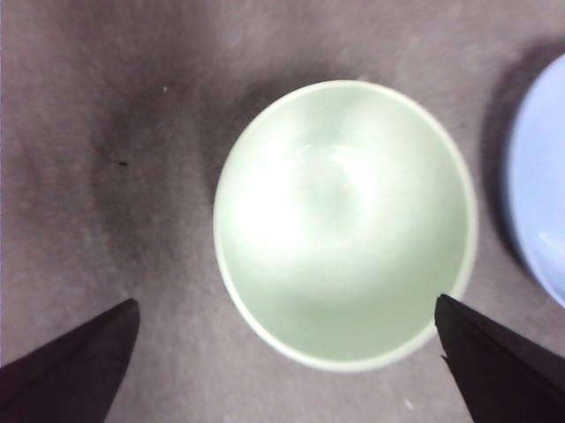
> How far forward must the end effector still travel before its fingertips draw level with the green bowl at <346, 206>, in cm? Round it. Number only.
13
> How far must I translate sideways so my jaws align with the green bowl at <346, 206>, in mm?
right 35
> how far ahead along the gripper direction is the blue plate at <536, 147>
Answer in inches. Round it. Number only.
7
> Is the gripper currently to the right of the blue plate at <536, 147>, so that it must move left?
no
